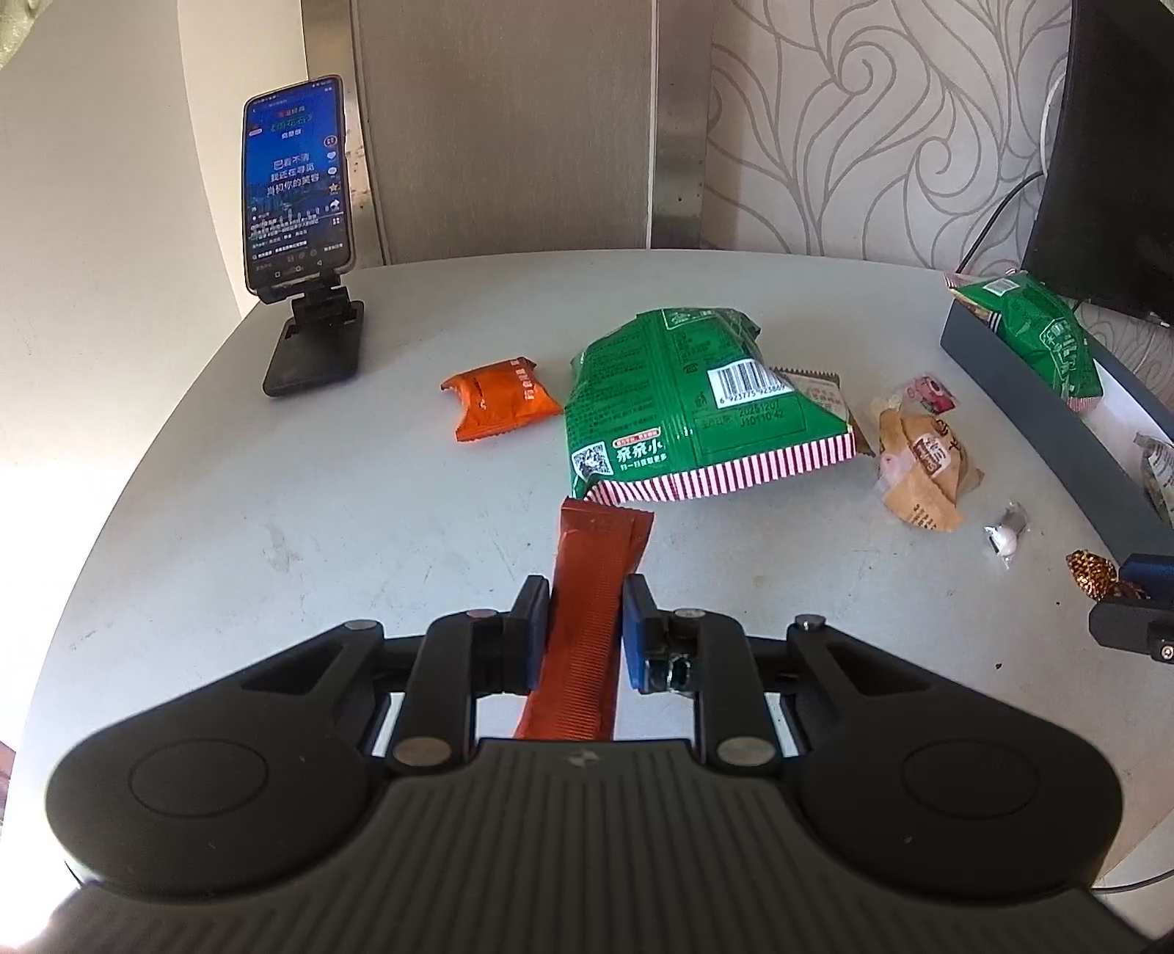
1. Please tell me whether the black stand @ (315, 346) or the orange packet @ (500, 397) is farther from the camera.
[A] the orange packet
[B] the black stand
B
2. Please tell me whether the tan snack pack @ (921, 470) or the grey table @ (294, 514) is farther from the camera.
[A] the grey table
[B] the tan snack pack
A
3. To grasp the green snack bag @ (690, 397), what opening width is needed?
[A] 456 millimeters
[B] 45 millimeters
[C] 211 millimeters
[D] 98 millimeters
D
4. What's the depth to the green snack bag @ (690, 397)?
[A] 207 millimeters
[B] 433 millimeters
A
